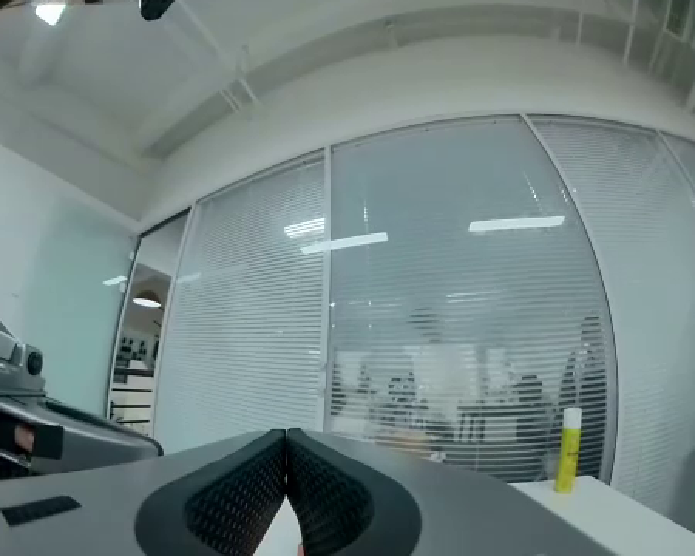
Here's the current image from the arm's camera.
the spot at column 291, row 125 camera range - 146cm.
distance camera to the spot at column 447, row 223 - 94cm.
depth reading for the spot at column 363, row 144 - 123cm.
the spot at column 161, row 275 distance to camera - 148cm.
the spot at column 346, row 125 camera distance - 130cm.
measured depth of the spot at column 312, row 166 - 128cm.
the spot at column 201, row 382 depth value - 93cm.
